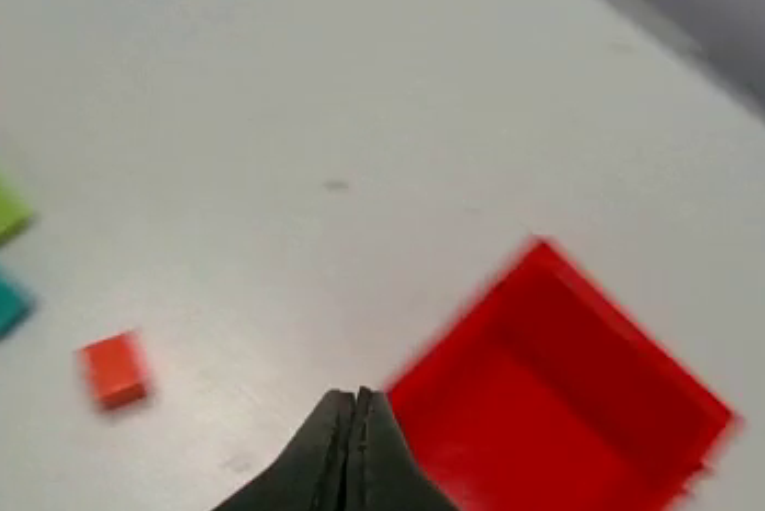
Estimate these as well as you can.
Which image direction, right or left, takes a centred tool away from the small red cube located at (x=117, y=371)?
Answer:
Right.
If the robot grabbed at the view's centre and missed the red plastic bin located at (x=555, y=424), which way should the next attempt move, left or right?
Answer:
Right.
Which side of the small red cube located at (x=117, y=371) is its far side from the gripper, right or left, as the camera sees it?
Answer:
Left.
